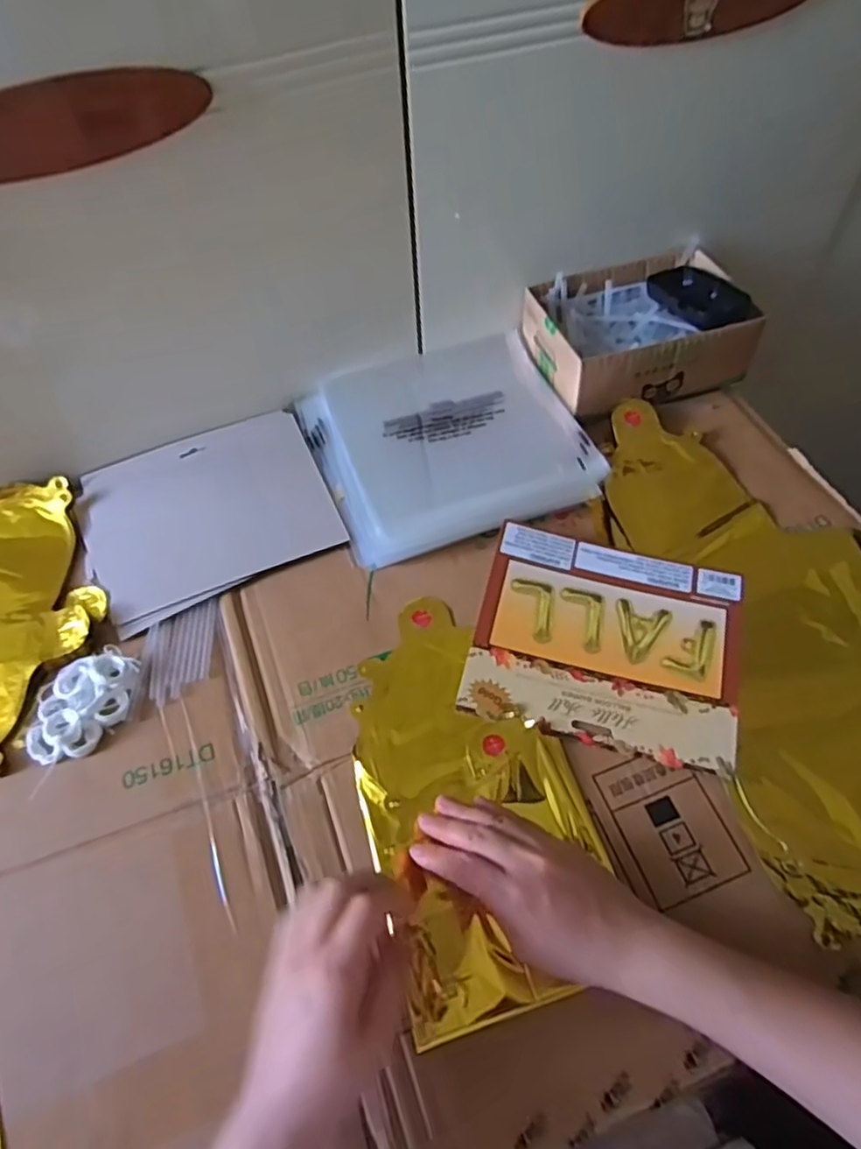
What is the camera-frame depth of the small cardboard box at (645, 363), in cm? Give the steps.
Edges: (534, 363), (762, 311)
Physical size across the view ≈ 22.1 cm
Apparent size = sqrt((762 - 534)^2 + (363 - 311)^2) = 234 px
Focal length ≈ 690 px
Depth = focal length * physical size / apparent size = 690 * 22.1 / 234 = 65.2 cm
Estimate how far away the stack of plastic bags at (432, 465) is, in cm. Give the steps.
Edges: (326, 483), (566, 407)
Physical size across the view ≈ 22.9 cm
Apparent size = sqrt((566 - 326)^2 + (483 - 407)^2) = 252 px
Depth = focal length * physical size / apparent size = 690 * 22.9 / 252 = 62.7 cm
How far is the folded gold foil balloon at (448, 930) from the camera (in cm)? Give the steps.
Edges: (431, 598), (525, 1011)
Physical size across the view ≈ 29.2 cm
Apparent size = sqrt((525 - 431)^2 + (1011 - 598)^2) = 424 px
Depth = focal length * physical size / apparent size = 690 * 29.2 / 424 = 47.5 cm
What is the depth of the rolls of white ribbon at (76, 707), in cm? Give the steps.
Edges: (30, 758), (132, 657)
Physical size across the view ≈ 10.3 cm
Apparent size = sqrt((132 - 30)^2 + (758 - 657)^2) = 144 px
Depth = focal length * physical size / apparent size = 690 * 10.3 / 144 = 49.4 cm
